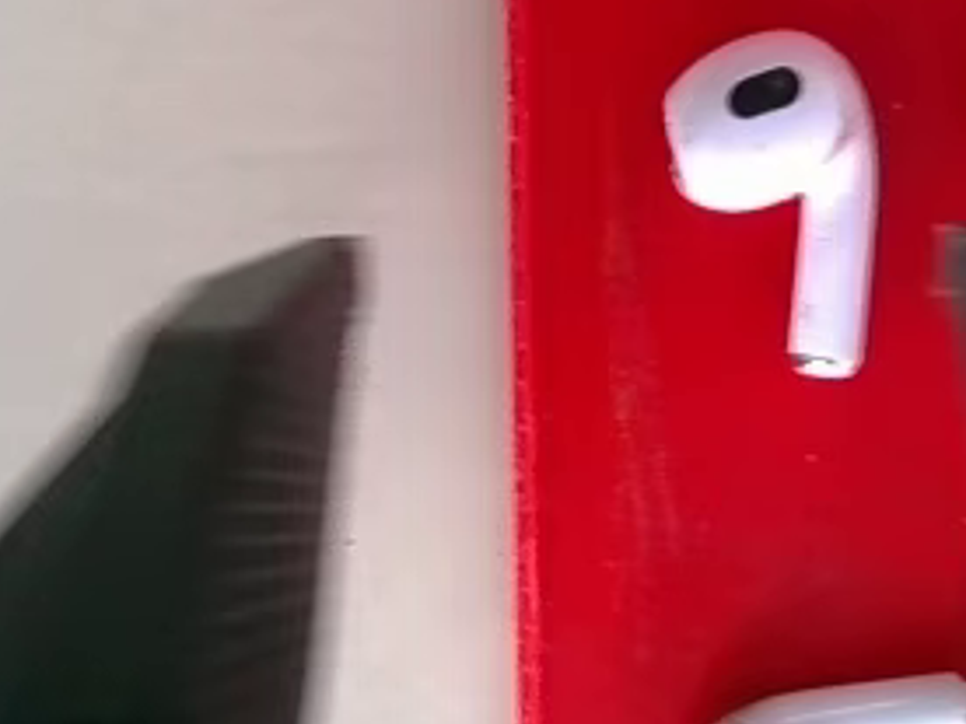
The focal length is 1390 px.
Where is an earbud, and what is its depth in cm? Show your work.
Pixel: (768, 120)
Edges: (752, 35), (814, 376)
Apparent span = sqrt((814 - 752)**2 + (376 - 35)**2) = 347 px
True span ~ 3.6 cm
Depth = focal length * true span / apparent span = 1390 * 3.6 / 347 = 14.4 cm
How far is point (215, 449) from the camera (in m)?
0.07
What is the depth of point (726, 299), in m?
0.15
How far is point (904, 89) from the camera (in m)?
0.15
